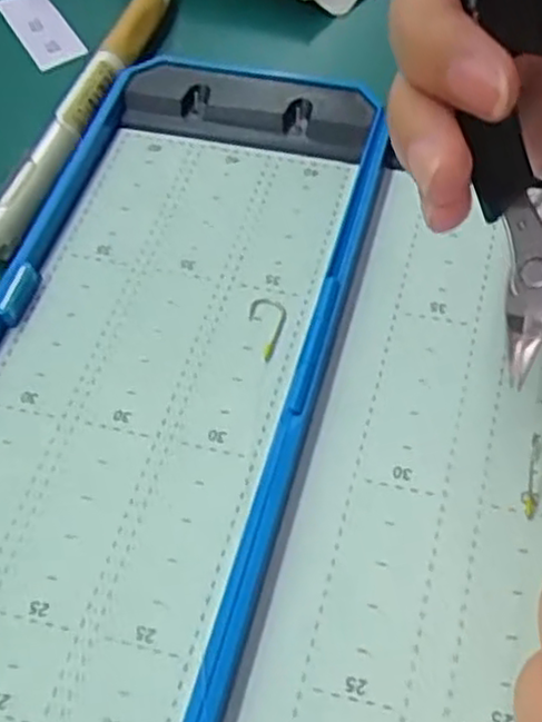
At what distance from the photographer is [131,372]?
0.210 m

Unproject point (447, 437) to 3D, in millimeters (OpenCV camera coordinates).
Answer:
(44, 19, 189)

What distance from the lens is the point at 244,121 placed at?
0.255 metres

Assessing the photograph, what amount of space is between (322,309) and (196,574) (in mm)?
75

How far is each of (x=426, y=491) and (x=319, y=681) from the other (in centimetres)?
5.1

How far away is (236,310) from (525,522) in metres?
0.097

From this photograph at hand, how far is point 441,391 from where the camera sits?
0.197m

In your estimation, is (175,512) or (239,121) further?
(239,121)

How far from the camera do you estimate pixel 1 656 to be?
0.170m

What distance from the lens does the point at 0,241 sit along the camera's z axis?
23.6cm

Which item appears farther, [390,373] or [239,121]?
[239,121]

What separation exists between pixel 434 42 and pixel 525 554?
0.110 meters

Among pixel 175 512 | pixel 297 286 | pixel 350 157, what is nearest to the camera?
pixel 175 512

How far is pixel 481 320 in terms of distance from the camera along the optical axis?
0.207 metres

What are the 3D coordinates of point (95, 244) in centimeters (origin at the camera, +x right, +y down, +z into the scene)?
(-5.1, -3.4, 23.6)

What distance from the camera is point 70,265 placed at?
9.14 inches

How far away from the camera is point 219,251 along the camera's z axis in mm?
230

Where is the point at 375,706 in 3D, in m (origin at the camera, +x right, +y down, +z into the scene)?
(0.022, 0.072, 0.155)

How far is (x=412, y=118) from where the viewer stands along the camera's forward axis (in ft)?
0.515

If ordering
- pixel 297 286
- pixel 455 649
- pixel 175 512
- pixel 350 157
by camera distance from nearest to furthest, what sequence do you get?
pixel 455 649, pixel 175 512, pixel 297 286, pixel 350 157

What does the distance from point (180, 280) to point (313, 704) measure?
0.401 feet

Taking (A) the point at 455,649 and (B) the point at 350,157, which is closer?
(A) the point at 455,649
